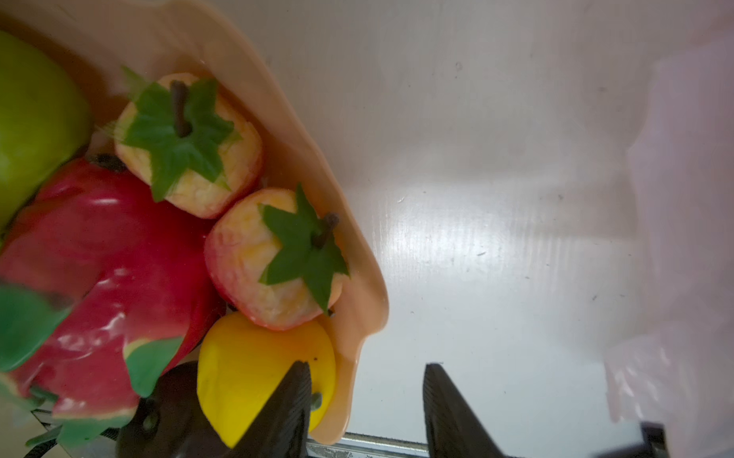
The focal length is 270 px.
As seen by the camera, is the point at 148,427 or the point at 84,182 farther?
the point at 148,427

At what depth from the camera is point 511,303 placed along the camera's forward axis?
16.9 centimetres

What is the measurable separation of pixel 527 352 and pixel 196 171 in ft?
0.705

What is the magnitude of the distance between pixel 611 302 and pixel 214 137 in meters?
0.219

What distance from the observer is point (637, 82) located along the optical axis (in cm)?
11.4

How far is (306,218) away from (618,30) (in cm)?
14.5

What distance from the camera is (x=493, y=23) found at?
0.115 metres

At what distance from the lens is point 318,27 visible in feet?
0.418

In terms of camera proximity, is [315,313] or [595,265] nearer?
[315,313]

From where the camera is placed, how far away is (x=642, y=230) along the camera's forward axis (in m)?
0.137

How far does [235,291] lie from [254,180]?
4.1 centimetres

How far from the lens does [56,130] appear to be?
0.109 meters

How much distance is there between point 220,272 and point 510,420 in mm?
240

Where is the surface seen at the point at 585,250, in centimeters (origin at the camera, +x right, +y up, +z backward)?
(12.1, -1.1, -14.7)

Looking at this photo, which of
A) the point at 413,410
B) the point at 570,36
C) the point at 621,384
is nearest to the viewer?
the point at 570,36

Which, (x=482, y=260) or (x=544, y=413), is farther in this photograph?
(x=544, y=413)

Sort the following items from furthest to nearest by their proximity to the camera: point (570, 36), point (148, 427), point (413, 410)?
point (413, 410)
point (148, 427)
point (570, 36)

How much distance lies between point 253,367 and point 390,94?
13.3cm

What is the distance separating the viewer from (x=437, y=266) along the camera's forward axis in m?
0.168

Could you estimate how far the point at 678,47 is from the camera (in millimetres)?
107

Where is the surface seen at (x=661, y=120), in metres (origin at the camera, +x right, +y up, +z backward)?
(0.131, 0.045, -0.118)

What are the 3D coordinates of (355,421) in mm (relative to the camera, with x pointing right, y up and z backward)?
(-11, -169, -251)

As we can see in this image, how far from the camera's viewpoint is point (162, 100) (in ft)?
0.292
